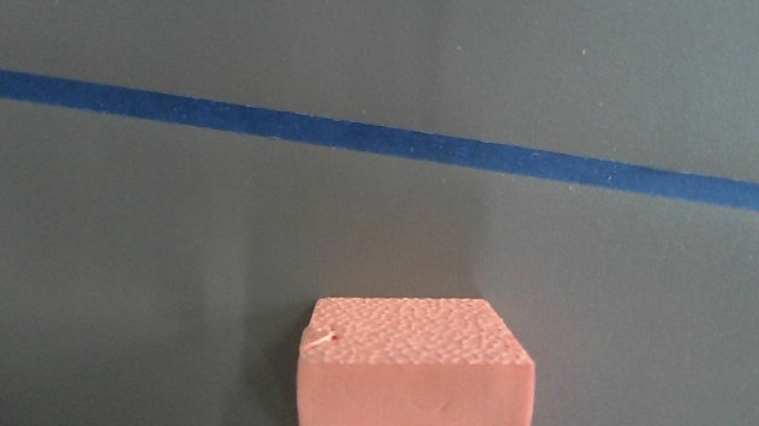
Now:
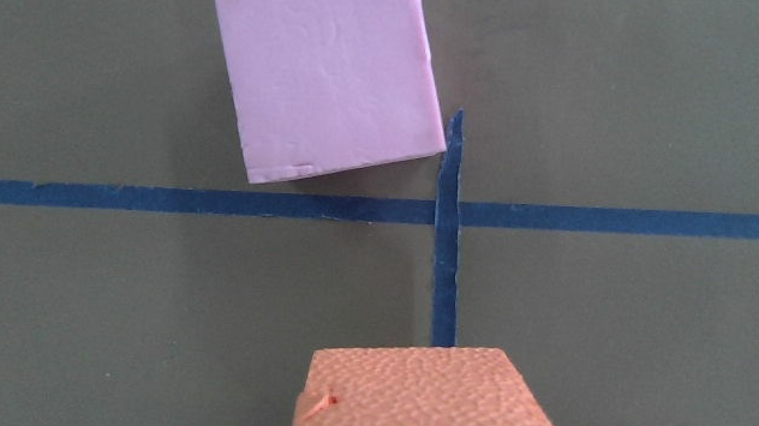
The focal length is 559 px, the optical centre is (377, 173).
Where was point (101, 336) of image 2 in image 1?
out of view
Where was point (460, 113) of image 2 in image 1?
out of view
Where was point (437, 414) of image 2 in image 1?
moved
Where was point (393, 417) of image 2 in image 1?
moved
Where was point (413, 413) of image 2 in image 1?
moved
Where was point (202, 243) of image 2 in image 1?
out of view
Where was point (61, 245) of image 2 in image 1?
out of view
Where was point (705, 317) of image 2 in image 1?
[72, 201]
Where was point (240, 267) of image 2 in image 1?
out of view
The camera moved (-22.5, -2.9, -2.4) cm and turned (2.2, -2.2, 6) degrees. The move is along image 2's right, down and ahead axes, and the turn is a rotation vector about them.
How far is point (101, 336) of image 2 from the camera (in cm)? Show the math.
In image 1: out of view, so can't triangulate
Depth by eye ≈ 22.4 cm
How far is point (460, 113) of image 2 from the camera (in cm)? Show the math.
In image 1: out of view, so can't triangulate
Depth by eye ≈ 22.2 cm
